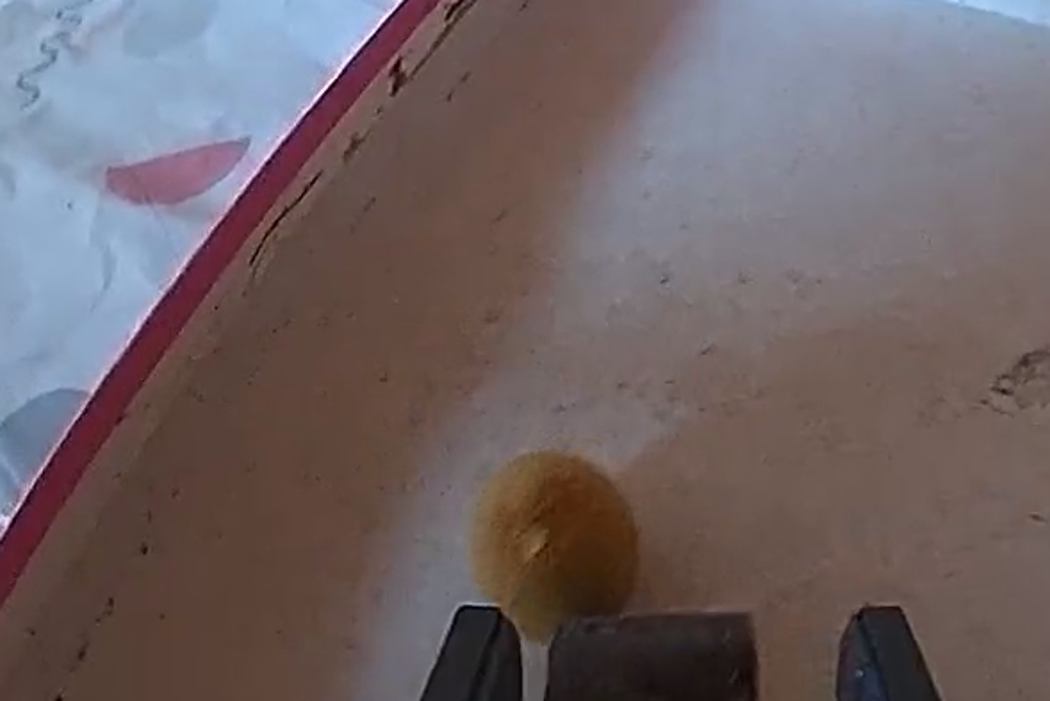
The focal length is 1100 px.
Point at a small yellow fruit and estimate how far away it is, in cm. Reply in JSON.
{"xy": [557, 544], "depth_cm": 15.3}
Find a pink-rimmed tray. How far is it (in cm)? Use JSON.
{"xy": [883, 214], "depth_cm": 21.6}
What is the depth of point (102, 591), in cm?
16.8
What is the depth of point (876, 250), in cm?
21.0
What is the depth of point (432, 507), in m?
0.180
